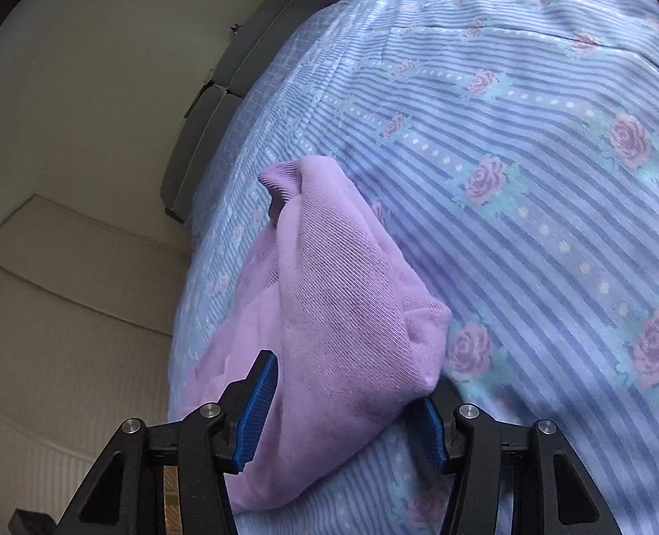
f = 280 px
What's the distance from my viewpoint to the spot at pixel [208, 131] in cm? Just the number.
148.2
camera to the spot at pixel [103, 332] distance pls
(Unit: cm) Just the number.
124.6
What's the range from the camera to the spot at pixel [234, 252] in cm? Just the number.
30.5
